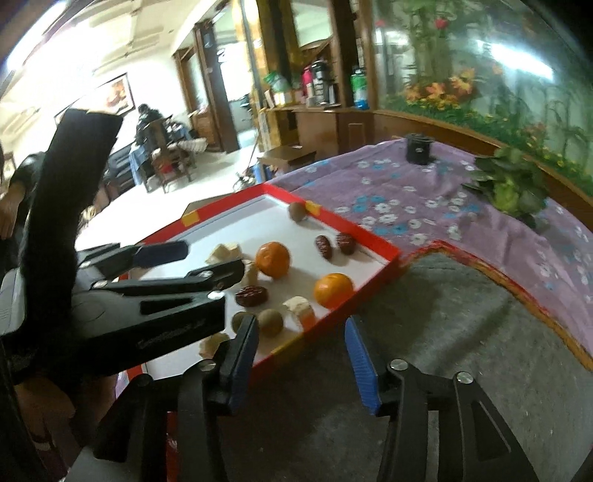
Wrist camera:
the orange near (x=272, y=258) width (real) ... 0.033 metres
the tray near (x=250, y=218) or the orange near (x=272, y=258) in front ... the orange
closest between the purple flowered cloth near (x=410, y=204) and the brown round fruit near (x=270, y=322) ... the brown round fruit
